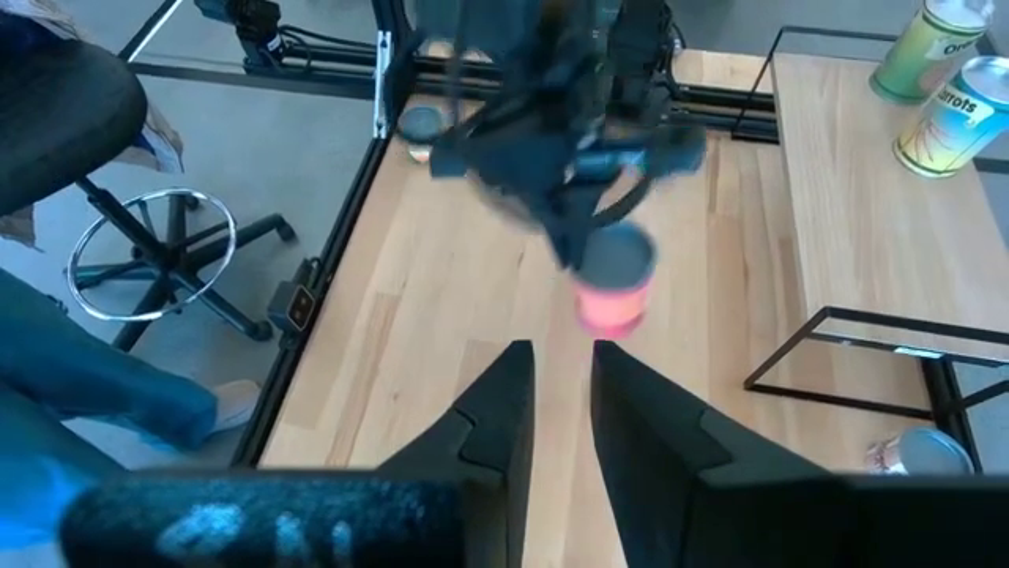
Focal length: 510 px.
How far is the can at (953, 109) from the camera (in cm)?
50.3
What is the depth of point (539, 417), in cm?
56.2
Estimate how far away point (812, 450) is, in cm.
53.6
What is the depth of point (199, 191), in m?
1.767
